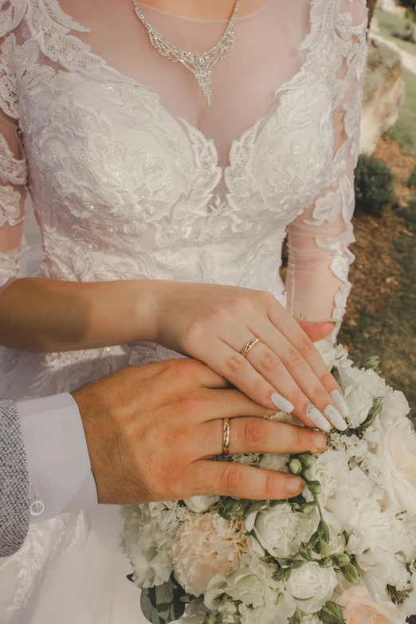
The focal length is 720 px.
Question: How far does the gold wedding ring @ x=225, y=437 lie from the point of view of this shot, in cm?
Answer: Close to 44.8 centimeters.

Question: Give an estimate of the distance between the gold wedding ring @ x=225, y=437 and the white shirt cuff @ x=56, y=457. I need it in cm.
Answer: Approximately 10.8 centimeters.

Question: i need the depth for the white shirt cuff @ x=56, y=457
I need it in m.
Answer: That's 0.456 meters.

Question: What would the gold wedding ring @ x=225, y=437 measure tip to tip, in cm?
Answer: Around 2.2 centimeters long.

